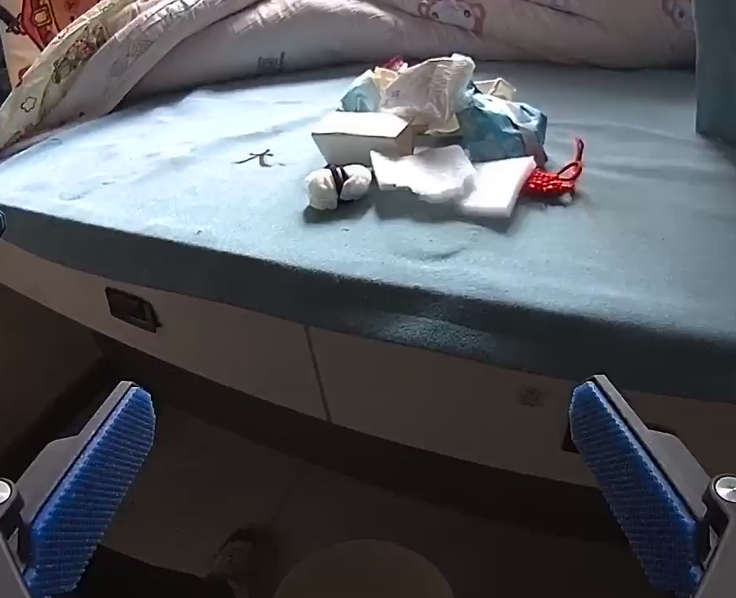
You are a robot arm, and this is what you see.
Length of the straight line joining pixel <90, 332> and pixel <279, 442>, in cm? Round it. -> 63 cm.
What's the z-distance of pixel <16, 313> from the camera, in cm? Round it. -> 101 cm.
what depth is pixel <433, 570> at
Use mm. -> 612 mm.
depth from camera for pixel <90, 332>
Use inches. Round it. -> 49 in.
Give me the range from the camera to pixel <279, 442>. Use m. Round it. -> 1.08 m.
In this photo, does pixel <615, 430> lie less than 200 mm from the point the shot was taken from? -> Yes.
